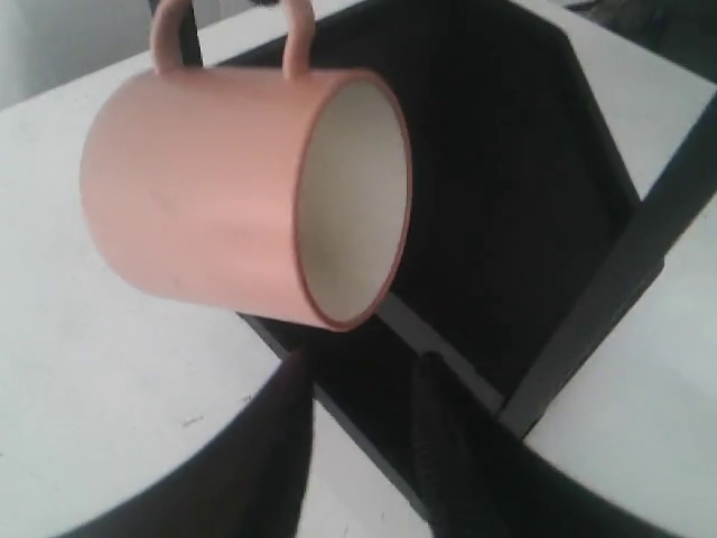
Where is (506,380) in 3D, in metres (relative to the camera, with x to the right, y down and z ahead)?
(0.103, 0.094, 0.380)

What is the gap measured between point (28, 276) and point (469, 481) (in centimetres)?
46.0

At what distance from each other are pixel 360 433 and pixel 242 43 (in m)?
0.521

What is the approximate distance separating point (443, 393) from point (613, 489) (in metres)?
0.318

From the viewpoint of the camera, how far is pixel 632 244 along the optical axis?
15.7cm

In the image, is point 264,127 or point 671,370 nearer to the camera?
point 264,127

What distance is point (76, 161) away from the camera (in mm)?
534

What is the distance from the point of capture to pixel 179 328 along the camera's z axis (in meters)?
0.410

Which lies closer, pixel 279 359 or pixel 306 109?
pixel 306 109

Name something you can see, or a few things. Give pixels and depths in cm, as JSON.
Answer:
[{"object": "mug", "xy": [225, 191], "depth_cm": 16.0}]

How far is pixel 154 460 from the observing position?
34.6cm

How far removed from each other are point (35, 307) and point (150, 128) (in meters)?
0.318

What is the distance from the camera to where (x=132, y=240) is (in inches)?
6.94

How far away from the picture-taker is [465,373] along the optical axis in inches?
15.34

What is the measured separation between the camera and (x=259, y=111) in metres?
0.161

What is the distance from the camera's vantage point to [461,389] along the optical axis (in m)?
0.097

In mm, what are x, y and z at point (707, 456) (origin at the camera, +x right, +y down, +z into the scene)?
(229, 139, 363)

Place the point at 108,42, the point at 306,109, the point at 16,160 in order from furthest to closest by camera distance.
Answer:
the point at 108,42, the point at 16,160, the point at 306,109
